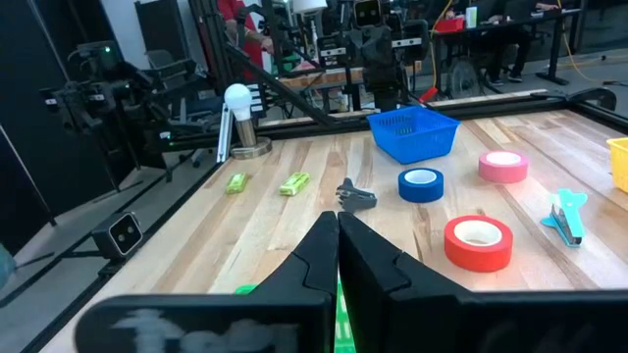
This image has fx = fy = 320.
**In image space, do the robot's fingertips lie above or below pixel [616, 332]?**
above

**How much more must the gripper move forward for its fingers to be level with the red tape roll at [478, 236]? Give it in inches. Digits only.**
7.3

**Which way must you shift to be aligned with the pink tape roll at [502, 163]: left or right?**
right

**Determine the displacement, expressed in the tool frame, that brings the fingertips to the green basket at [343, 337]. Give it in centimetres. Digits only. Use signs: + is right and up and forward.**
[1.4, -15.7, 9.8]

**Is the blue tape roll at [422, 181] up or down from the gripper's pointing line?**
down

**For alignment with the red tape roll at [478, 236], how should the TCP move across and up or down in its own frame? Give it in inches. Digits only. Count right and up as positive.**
[6.2, -4.6]

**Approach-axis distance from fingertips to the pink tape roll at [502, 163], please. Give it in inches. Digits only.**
12.7

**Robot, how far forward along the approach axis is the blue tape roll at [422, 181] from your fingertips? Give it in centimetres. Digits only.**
31.6

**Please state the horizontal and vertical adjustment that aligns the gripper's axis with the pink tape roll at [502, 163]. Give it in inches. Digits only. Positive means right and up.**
[9.9, -3.3]

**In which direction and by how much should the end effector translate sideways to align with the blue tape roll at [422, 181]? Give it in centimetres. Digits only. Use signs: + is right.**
14.1

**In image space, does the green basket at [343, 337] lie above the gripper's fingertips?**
no

